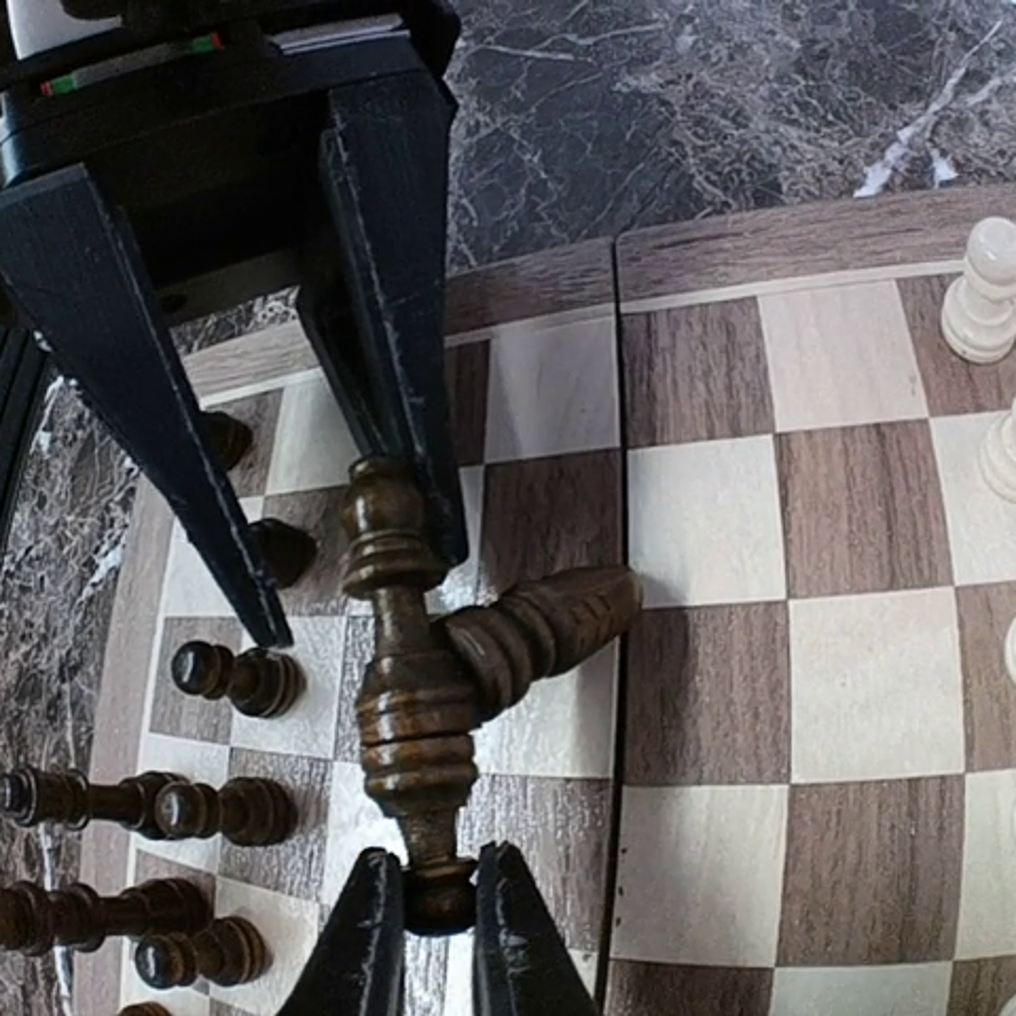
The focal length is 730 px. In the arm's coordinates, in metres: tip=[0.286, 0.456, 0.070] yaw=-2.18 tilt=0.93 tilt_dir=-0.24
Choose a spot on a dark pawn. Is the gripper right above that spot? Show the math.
Dark pawn: at (227, 953)
Going straight down, the gripper lands at: (437, 878)
Error right in the picture ≈ -0.060 m
Error up in the picture ≈ -0.025 m
Picture right, in the arm's axes = (cos(yaw), sin(yaw)) = (cos(-2.18), sin(-2.18)) = (-0.572, -0.820)
Picture up, in the arm's axes = (-sin(yaw), cos(yaw)) = (0.820, -0.572)
Move = error right × picture right + error up × picture up = -0.060 × (-0.572, -0.820) + (-0.025) × (0.820, -0.572) = (0.014, 0.064) m
Target = tip + move = (0.286, 0.456) + (0.014, 0.064) = (0.300, 0.520) m
Length of the move = √(0.014² + 0.064²) = 0.066 m
Lined up (within 0.02 m)? 0.066 ≥ 0.02, so no
